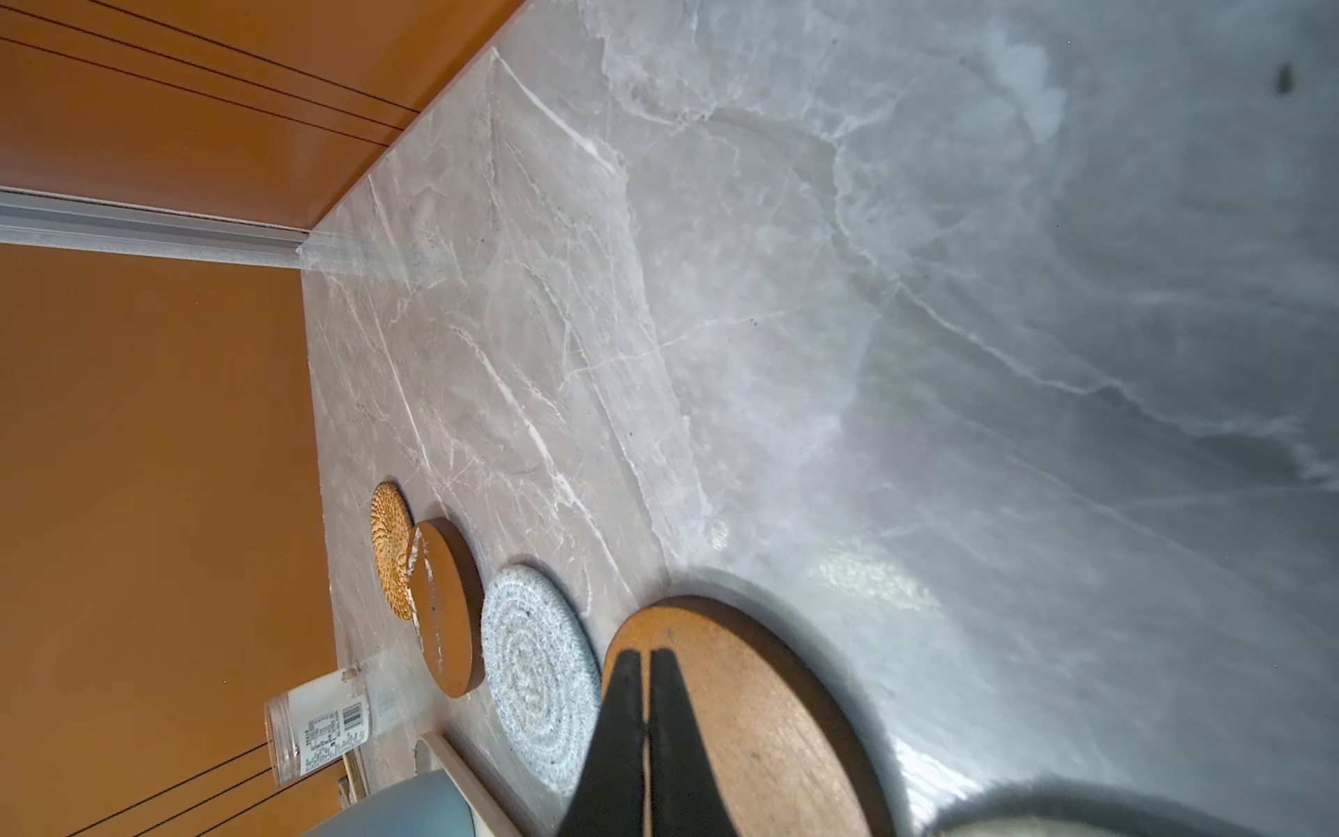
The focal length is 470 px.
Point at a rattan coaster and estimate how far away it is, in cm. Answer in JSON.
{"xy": [388, 507], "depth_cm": 38.8}
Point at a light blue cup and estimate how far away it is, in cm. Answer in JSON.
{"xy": [420, 806], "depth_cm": 31.3}
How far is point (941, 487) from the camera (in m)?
0.109
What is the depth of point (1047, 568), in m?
0.096
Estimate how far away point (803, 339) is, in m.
0.130
